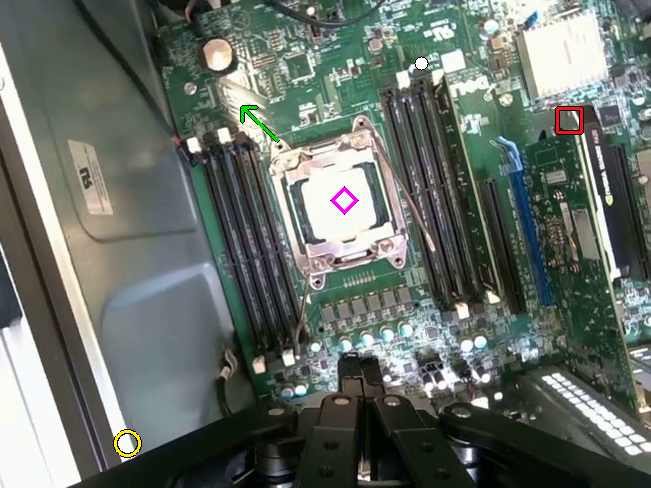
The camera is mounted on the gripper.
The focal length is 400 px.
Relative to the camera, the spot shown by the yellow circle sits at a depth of 124 mm.
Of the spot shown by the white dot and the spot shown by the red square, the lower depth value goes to the spot shown by the red square.
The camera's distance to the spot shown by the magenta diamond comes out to 257 mm.
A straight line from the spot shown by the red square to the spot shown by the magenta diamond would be 128 mm long.
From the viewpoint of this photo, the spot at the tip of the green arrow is 262 mm away.
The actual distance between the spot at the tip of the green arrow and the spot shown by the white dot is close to 119 mm.
